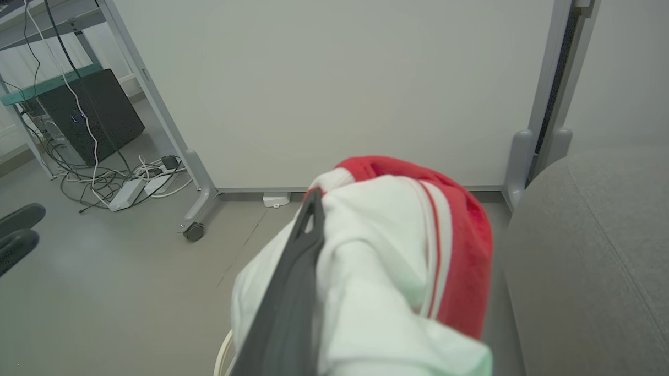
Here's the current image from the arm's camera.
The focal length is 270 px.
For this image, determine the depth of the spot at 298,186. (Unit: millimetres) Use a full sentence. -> The distance from the camera to the spot at 298,186 is 880 millimetres.
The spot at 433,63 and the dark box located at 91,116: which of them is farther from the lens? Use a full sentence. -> From the camera's viewpoint, the farther of the spot at 433,63 and the dark box located at 91,116 is the dark box located at 91,116.
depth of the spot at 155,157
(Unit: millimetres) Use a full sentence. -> The depth of the spot at 155,157 is 1530 millimetres.
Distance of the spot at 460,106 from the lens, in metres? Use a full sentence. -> From where the picture was taken, the spot at 460,106 is about 0.619 metres away.
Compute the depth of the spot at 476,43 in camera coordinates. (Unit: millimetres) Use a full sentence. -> The camera is separated from the spot at 476,43 by 535 millimetres.
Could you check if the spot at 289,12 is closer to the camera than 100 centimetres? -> Yes.
